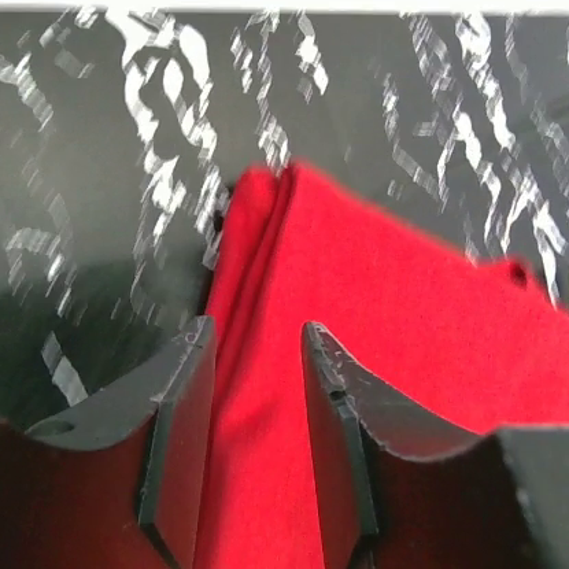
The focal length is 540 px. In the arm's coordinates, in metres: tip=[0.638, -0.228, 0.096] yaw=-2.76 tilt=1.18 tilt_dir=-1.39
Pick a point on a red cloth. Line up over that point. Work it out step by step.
Red cloth: pixel (475, 343)
Spot straight below the gripper: (180, 359)
Error right in the picture ≈ 0.140 m
Error up in the picture ≈ 0.013 m
Picture right, in the arm's axes = (cos(yaw), sin(yaw)) = (cos(-2.76), sin(-2.76)) = (-0.928, -0.372)
Picture up, in the arm's axes = (-sin(yaw), cos(yaw)) = (0.372, -0.928)
Move = error right · picture right + error up · picture up = 0.140 · (-0.928, -0.372) + 0.013 · (0.372, -0.928) = (-0.125, -0.064) m
Target = tip + move = (0.638, -0.228) + (-0.125, -0.064) = (0.513, -0.292) m
Length of the move = √((-0.125)² + (-0.064)²) = 0.140 m
Lined up to begin with (within 0.02 m)? 0.140 ≥ 0.02, so no
